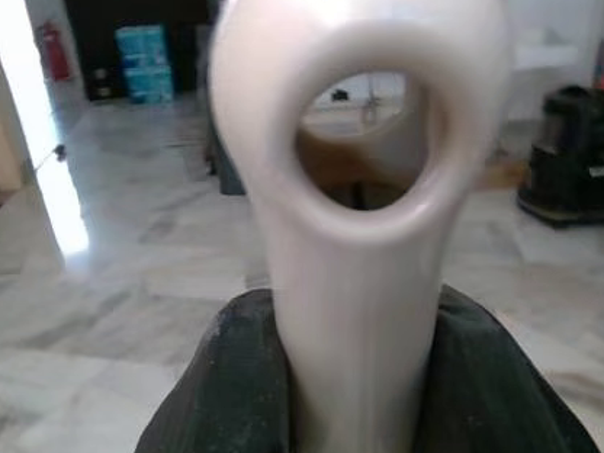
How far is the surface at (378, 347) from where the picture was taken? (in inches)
Looks like 2.8 in.
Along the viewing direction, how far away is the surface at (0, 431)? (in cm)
Estimated at 116.5 cm.
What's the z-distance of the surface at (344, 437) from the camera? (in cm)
The depth is 8.0 cm.
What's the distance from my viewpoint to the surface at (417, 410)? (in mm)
It's 81 mm away.
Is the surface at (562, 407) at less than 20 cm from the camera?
yep
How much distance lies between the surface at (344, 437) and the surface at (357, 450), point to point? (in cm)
About 0.4 cm, straight-line.
